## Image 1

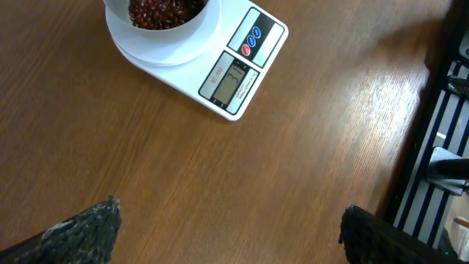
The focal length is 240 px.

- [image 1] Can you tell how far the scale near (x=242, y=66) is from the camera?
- Roughly 12.1 inches from the viewpoint.
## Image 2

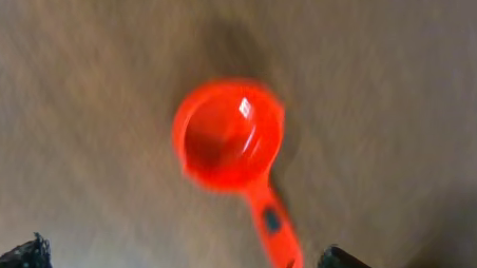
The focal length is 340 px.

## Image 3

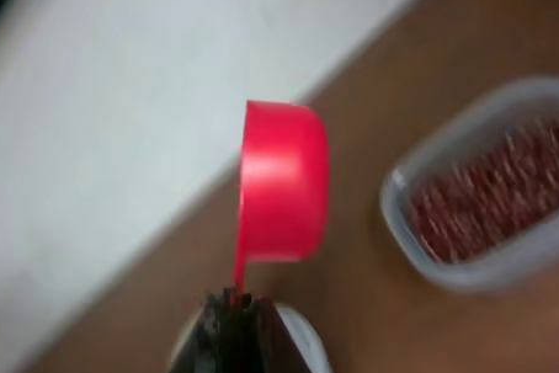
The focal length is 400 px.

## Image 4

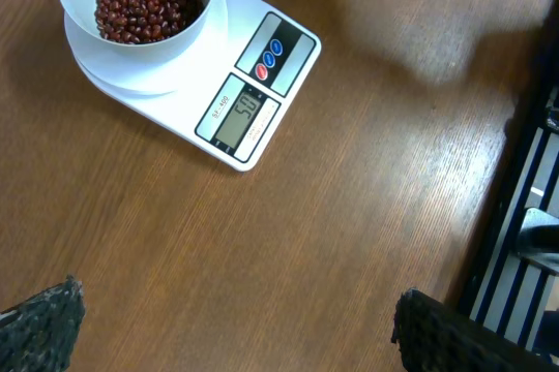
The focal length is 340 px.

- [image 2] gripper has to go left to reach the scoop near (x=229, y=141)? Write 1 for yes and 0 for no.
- 0
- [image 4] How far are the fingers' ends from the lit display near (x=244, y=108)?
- 9.4 inches away.
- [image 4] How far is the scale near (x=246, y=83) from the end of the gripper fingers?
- Estimated at 9.9 inches.
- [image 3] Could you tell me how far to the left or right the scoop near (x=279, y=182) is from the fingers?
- Around 0.3 inches to the right.
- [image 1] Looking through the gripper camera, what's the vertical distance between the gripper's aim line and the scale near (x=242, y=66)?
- Offset is 0.5 inches up.
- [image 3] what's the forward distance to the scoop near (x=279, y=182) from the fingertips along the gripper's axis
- Around 0.6 inches forward.
